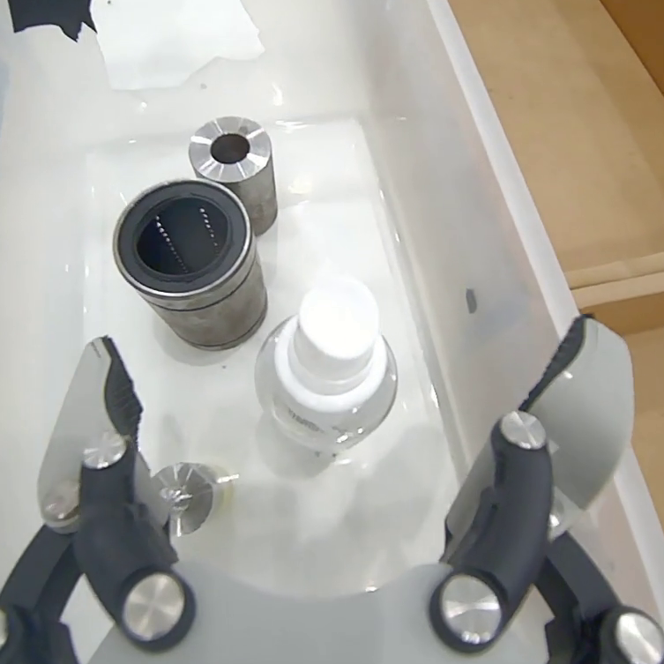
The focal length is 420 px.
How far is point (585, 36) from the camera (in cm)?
29.6
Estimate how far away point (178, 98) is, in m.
0.231
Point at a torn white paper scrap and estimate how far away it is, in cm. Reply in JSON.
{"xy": [180, 30], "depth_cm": 19.5}
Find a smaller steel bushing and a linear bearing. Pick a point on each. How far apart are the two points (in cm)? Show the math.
Smaller steel bushing: pixel (231, 169), depth ≈ 18.9 cm
Linear bearing: pixel (194, 286), depth ≈ 14.9 cm
Offset across the image ≈ 5.6 cm
Depth offset = 18.9 - 14.9 = 4.0 cm
Total distance = √(offset across the image² + depth offset²) = √(5.6² + 4.0²) = 6.9 cm
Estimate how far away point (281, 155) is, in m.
0.253
